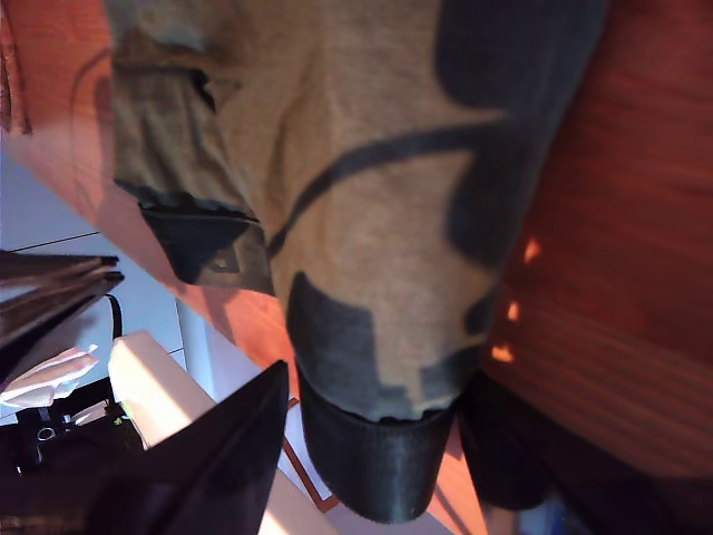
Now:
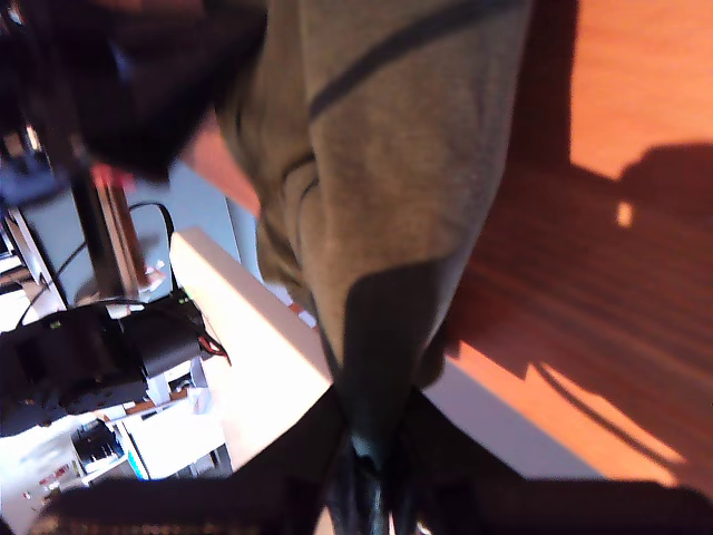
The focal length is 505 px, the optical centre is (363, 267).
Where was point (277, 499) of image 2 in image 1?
on the gripper
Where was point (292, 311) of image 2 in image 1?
hidden
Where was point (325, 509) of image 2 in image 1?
on the gripper
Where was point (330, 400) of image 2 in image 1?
on the gripper
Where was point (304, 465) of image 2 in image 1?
on the gripper
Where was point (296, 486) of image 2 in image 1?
on the gripper
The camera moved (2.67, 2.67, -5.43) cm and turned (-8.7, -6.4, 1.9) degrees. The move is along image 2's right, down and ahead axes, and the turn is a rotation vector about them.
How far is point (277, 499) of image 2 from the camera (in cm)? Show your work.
Match in image 1: it moves with the camera, so can't triangulate
Depth by eye ≈ 5.5 cm
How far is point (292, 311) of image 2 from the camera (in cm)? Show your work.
Match in image 1: hidden, so can't triangulate
Depth by eye ≈ 36.8 cm
